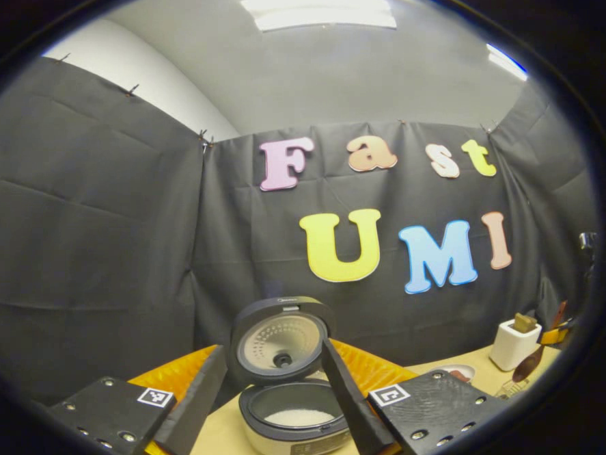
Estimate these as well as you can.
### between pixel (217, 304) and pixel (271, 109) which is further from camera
Pixel (271, 109).

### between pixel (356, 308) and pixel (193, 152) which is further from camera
Pixel (193, 152).

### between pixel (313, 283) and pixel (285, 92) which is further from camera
Pixel (285, 92).

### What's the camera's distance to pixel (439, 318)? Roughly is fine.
About 751 mm.

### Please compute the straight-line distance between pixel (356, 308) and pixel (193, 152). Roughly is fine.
About 1278 mm.

